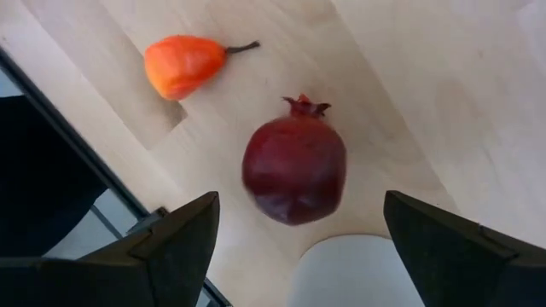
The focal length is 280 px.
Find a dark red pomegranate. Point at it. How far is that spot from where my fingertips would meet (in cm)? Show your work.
Where the fingertips would meet: at (300, 202), depth ≈ 10.9 cm
Dark red pomegranate: at (293, 170), depth ≈ 9.8 cm
Forward = object depth − fingertip depth = 9.8 − 10.9 = -1.1 cm
Right of the fingertips ≈ -0.4 cm
Down from the fingertips ≈ -1.3 cm
Distance = √(forward² + right² + down²) = √((-1.1)² + (-0.4)² + (-1.3)²) = 1.7 cm
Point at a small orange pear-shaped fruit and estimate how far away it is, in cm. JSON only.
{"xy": [182, 65], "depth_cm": 11.4}
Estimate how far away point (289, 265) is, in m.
0.179
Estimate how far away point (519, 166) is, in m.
0.107
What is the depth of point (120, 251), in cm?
6.1
